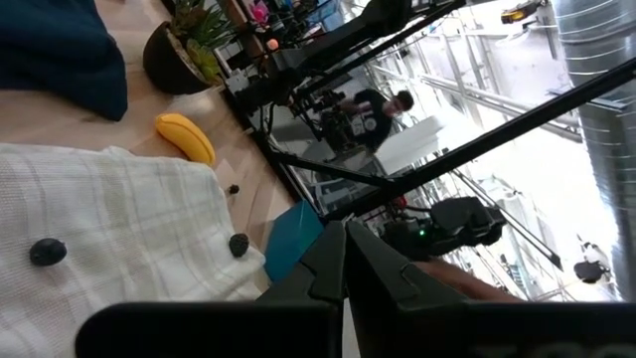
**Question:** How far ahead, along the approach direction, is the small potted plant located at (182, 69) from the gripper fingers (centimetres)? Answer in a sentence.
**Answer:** The approach-axis offset between the TCP and the small potted plant located at (182, 69) is 37 cm.

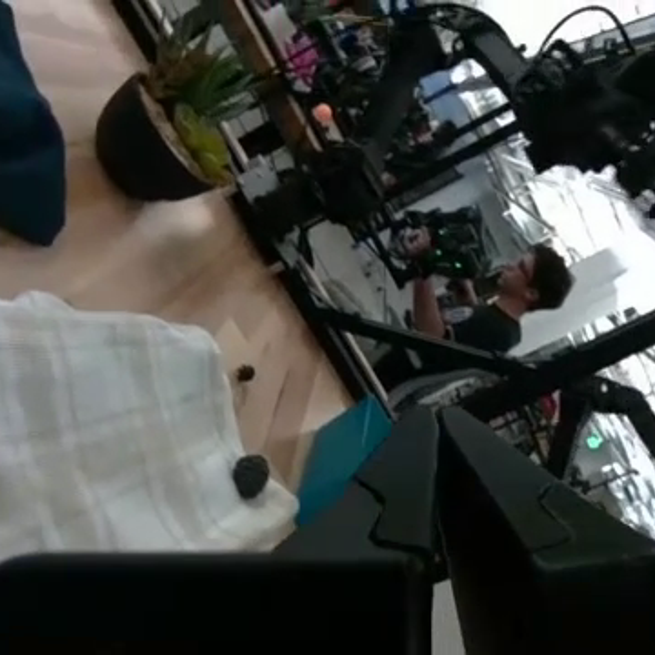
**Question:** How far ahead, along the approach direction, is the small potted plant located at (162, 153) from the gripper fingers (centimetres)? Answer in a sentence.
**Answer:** The approach-axis offset between the TCP and the small potted plant located at (162, 153) is 37 cm.

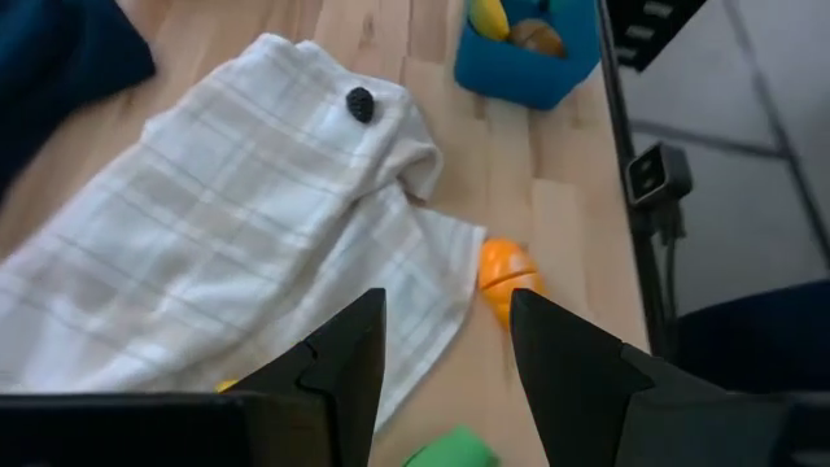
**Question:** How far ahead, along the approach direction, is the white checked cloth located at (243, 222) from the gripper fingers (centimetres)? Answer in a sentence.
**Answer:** The approach-axis offset between the TCP and the white checked cloth located at (243, 222) is 18 cm.

